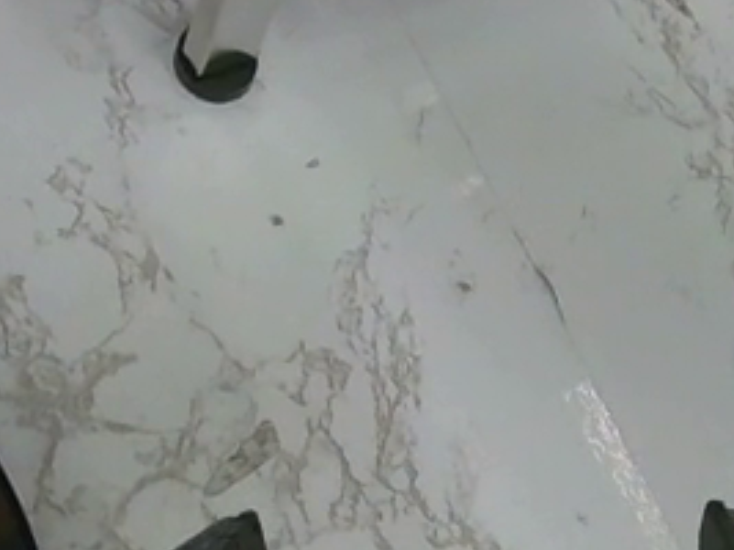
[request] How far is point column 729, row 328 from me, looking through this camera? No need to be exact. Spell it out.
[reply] Fourteen inches.
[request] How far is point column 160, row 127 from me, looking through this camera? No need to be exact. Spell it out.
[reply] Thirteen inches.
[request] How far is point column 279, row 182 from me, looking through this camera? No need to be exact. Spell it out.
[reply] Thirteen inches.
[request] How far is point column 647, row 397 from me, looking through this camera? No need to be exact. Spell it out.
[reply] Fourteen inches.
